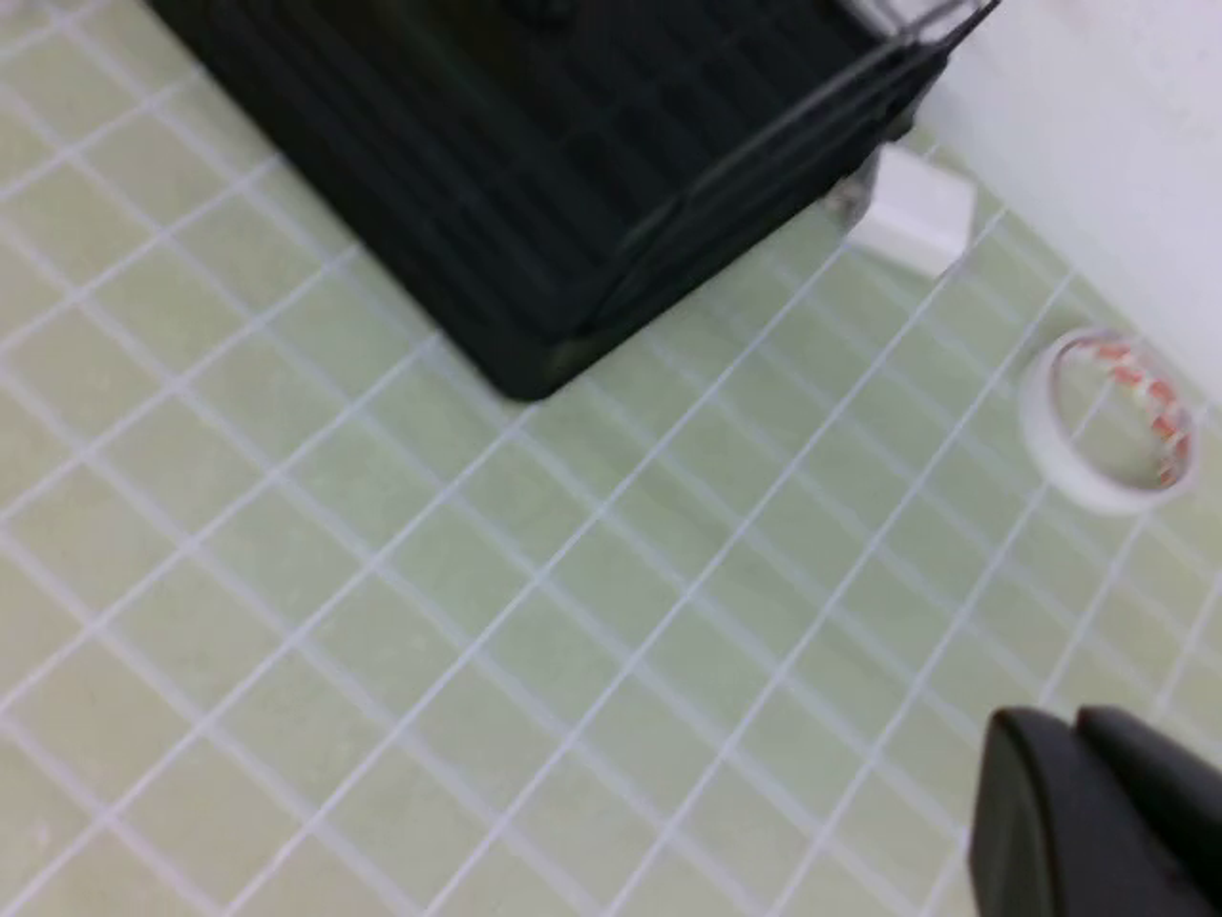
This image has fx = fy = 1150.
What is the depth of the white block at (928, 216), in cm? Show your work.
Physical size ≈ 5.8 cm
Edges: (864, 190), (970, 234)
Size in pixels = sqrt((970 - 864)^2 + (234 - 190)^2) = 115 px
Distance = focal length * physical size / size in pixels = 1150 * 5.8 / 115 = 58.0 cm
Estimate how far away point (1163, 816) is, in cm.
9.4
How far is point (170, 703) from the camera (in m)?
0.39
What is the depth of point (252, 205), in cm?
46.4
